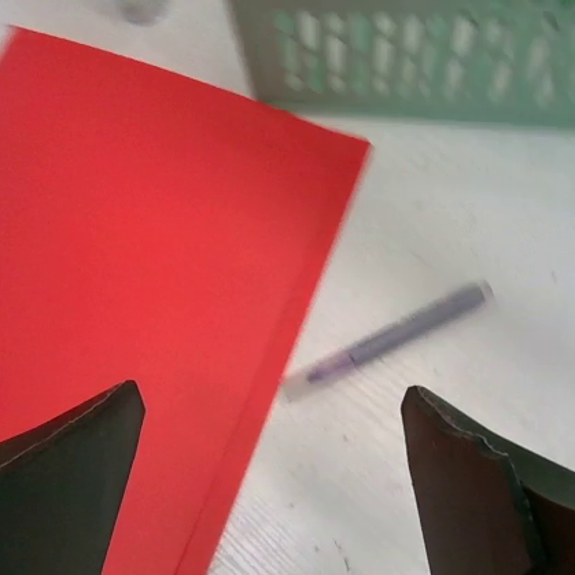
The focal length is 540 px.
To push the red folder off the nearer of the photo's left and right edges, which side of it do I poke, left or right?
right
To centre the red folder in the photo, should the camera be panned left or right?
left
